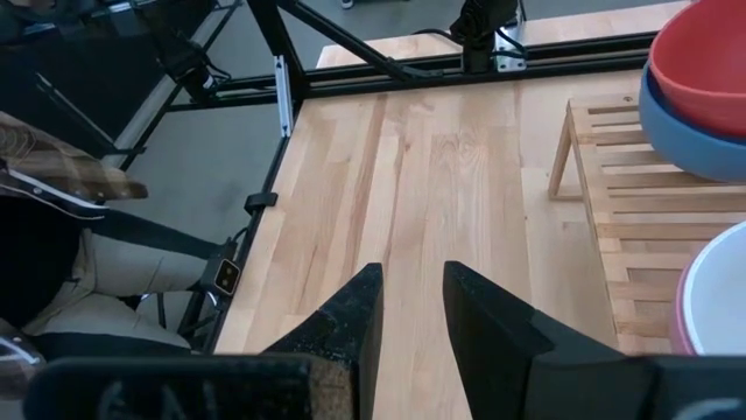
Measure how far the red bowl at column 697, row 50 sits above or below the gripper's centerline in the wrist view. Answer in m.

up by 0.072 m

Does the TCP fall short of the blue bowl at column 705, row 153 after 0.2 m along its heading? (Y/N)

N

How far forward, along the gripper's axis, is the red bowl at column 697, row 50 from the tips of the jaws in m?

0.239 m

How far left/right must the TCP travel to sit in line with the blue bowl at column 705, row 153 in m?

right by 0.223 m

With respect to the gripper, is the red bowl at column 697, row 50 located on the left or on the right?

right

